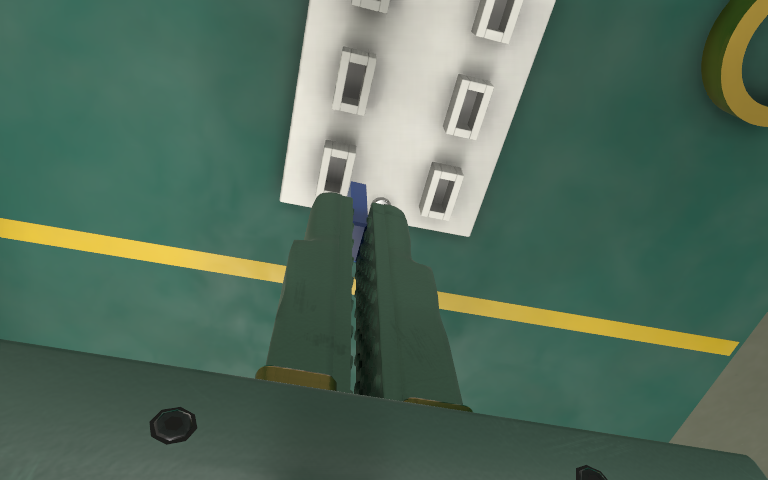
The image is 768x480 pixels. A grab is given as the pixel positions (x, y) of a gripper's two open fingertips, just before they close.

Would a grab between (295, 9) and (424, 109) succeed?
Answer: Yes

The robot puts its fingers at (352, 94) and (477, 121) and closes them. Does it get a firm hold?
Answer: No

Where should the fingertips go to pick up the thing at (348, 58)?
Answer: [[306, 67], [400, 90]]

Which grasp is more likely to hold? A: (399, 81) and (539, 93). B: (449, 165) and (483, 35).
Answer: A

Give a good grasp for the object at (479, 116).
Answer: [[421, 94], [509, 114]]

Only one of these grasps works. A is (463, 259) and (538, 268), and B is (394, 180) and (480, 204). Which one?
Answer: B

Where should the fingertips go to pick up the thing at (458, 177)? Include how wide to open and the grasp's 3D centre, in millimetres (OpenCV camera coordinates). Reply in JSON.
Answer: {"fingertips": [[398, 179], [480, 196]], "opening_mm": 36, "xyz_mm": [23, -22, 216]}

